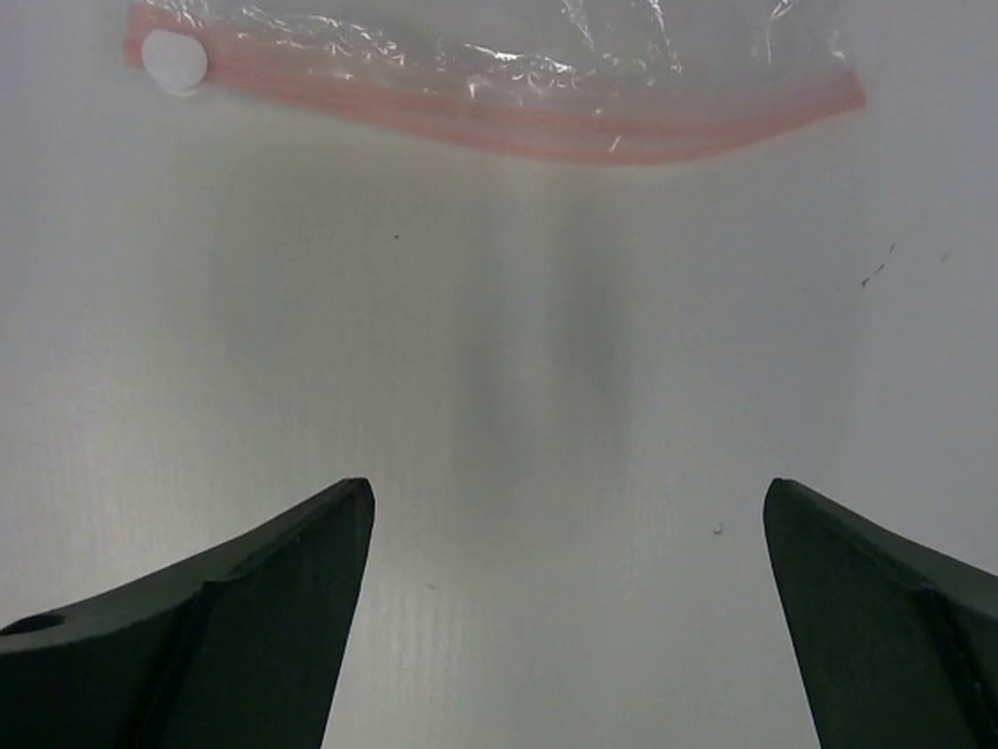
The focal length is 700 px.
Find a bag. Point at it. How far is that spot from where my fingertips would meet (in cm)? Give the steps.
Where the fingertips would meet: at (565, 496), depth ≈ 14.9 cm
Bag: at (630, 69), depth ≈ 25.5 cm
Ahead = object depth - fingertip depth = 25.5 - 14.9 = 10.6 cm
Right of the fingertips ≈ 2.3 cm
Down from the fingertips ≈ -14.3 cm
Straight-line distance = √(ahead² + right² + down²) = √(10.6² + 2.3² + (-14.3)²) = 17.9 cm
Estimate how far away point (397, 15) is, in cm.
23.2
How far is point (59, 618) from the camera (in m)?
0.08
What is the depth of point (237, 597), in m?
0.09
